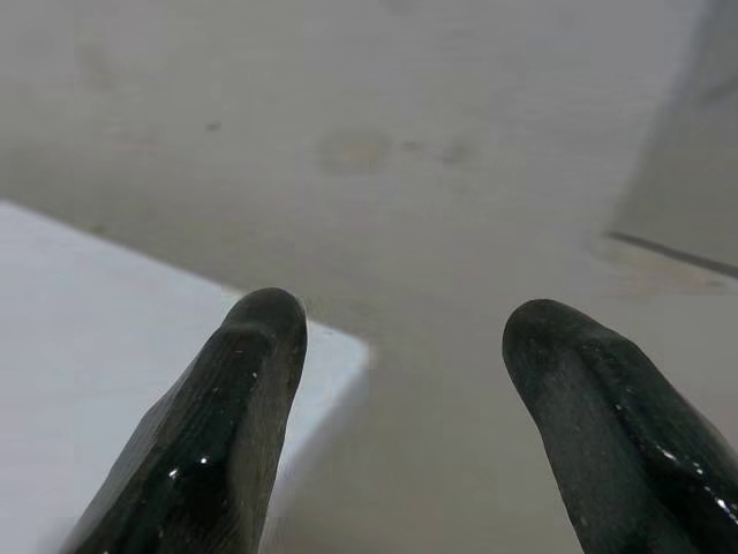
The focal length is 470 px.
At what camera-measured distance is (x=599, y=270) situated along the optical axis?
1.389 ft

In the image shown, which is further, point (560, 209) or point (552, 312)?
point (560, 209)

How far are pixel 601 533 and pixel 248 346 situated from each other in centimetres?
5.9

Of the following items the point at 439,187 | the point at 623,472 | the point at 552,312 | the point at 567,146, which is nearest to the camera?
the point at 623,472

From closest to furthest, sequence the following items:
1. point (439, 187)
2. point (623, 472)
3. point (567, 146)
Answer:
point (623, 472) < point (567, 146) < point (439, 187)

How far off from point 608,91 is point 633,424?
15.18 inches

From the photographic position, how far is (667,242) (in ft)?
1.292

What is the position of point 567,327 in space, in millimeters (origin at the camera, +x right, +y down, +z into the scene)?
(35, 9, 84)

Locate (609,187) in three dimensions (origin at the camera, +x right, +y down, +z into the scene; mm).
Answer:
(201, -76, 397)

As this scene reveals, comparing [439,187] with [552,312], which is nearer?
[552,312]

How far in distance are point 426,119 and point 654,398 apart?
40.6cm

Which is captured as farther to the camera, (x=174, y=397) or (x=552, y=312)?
(x=552, y=312)

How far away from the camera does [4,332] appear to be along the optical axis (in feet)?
1.130

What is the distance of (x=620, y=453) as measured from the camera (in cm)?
6.2

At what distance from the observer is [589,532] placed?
0.071 m

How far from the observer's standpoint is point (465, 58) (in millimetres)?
404

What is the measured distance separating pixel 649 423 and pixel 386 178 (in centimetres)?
42.6

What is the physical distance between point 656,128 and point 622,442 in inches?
15.26

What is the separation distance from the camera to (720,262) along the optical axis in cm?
38.4

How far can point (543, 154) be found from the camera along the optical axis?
408 mm

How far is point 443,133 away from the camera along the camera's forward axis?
1.423ft

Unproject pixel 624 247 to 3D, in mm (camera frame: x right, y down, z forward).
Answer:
(220, -26, 408)
